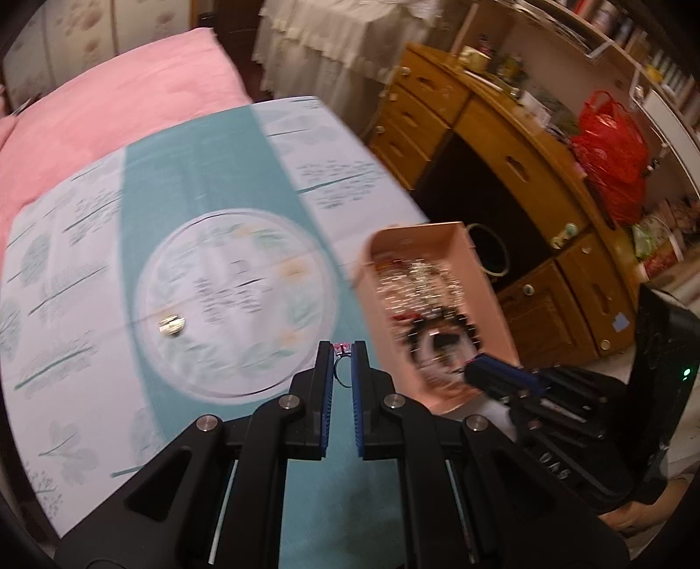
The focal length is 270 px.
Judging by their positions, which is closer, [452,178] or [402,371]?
[402,371]

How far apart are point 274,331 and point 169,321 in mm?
104

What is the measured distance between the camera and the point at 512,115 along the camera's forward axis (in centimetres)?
52.5

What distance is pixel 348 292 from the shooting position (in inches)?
10.55

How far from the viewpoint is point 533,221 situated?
1.952ft

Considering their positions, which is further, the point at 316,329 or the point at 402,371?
the point at 316,329

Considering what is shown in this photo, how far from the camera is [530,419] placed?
0.340ft

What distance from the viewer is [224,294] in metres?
0.238

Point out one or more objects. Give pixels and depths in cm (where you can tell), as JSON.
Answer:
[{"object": "pink stone", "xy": [342, 356]}, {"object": "patterned cloth", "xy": [210, 184], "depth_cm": 29.4}]

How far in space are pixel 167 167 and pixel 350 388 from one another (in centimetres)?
35.9

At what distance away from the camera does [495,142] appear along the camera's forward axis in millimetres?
609

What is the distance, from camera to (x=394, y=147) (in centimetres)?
99.3

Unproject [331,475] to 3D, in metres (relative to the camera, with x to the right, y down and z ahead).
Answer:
(-0.010, 0.172, 0.185)

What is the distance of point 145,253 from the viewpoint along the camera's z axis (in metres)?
0.235

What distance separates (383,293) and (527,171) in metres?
0.614

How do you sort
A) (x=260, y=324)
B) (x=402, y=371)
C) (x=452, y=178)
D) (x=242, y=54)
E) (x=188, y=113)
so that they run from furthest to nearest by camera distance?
(x=242, y=54) → (x=452, y=178) → (x=188, y=113) → (x=260, y=324) → (x=402, y=371)

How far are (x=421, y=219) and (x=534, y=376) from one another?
0.806ft

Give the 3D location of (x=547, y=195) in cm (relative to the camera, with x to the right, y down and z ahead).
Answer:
(53.1, -20.8, 53.0)
